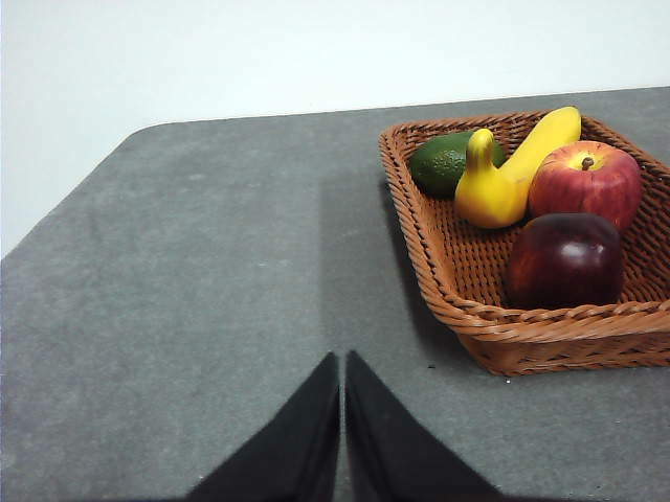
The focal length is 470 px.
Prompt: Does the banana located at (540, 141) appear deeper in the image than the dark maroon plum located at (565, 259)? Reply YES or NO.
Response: YES

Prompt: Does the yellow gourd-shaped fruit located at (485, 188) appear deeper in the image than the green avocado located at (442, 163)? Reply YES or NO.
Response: NO

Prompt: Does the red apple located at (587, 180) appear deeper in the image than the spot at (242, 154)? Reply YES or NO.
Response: NO

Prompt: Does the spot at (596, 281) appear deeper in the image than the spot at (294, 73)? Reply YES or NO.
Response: NO

